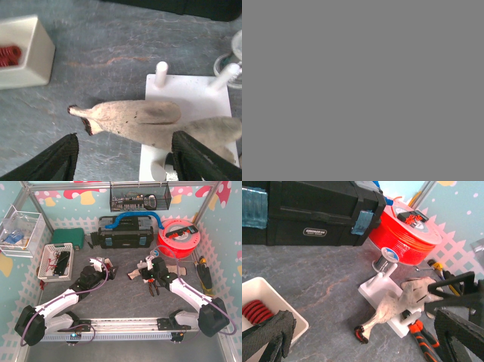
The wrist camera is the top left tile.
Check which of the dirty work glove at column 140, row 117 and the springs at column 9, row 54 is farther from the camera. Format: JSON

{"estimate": "springs"}

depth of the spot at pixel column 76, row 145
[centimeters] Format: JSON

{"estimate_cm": 9.4}

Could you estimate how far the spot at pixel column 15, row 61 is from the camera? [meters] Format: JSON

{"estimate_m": 0.299}

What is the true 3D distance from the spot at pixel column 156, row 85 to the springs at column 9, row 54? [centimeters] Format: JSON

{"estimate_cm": 29.4}

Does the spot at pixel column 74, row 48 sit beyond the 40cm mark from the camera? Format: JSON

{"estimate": false}

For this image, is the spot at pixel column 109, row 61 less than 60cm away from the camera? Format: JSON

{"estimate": true}

